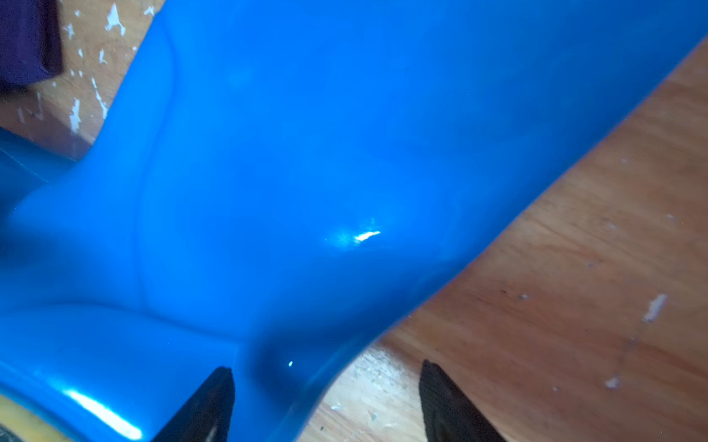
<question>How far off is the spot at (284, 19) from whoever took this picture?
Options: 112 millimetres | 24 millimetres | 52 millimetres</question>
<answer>112 millimetres</answer>
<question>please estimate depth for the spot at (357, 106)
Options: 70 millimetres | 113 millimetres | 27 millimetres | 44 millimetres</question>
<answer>113 millimetres</answer>
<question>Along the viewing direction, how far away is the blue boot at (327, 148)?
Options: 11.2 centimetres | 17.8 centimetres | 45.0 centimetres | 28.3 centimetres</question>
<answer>11.2 centimetres</answer>
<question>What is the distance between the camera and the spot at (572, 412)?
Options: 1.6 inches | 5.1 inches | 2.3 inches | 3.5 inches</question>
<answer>5.1 inches</answer>
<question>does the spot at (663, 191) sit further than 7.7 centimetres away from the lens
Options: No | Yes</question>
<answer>Yes</answer>
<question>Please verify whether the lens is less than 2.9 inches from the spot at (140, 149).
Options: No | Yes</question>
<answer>No</answer>
